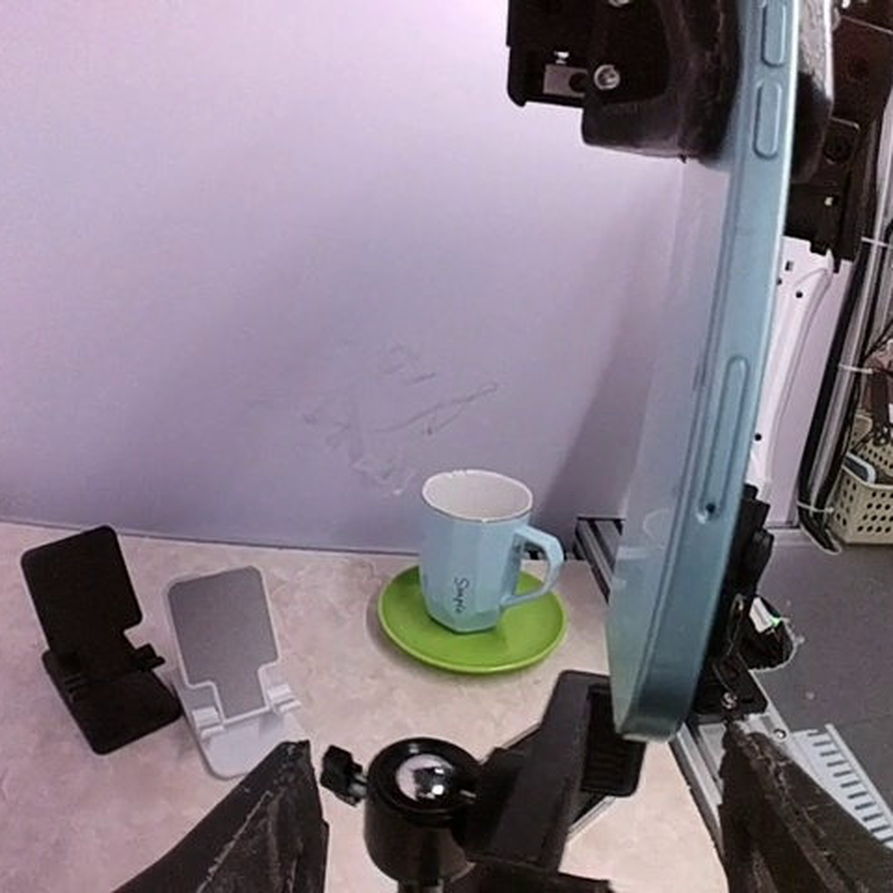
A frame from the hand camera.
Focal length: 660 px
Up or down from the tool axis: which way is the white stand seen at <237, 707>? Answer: down
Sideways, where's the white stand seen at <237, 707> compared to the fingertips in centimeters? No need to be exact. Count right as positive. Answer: -17
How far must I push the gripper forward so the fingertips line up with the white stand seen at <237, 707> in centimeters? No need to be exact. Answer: 19
